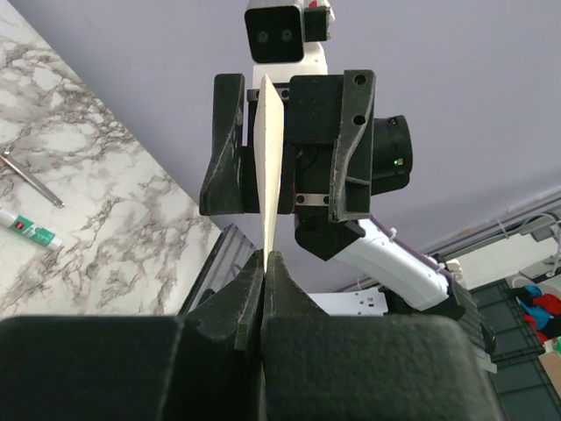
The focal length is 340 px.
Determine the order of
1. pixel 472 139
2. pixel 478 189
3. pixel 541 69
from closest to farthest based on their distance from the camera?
1. pixel 541 69
2. pixel 472 139
3. pixel 478 189

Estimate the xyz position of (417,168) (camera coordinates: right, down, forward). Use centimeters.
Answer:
(27.0, -9.2, 68.9)

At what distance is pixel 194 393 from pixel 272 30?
25.8cm

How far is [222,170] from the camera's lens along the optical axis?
199 mm

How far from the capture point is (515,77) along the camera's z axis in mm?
570

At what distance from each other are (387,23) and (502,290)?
241.2cm

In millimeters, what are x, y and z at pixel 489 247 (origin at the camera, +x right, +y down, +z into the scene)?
(435, 70, 720)

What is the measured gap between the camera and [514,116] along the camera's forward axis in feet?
1.983

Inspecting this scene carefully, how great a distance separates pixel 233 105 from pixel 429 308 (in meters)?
0.387

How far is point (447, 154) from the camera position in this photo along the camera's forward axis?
0.663m

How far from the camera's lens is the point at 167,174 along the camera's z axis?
744 mm

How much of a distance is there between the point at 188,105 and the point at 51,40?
0.908 ft

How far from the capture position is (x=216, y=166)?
0.196 meters

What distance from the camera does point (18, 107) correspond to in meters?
0.528

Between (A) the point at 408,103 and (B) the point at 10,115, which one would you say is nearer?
(B) the point at 10,115

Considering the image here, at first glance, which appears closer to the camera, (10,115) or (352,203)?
(352,203)

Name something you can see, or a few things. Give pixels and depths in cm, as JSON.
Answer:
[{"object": "sheet", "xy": [273, 158], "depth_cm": 13.8}]

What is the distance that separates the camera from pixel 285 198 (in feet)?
0.827
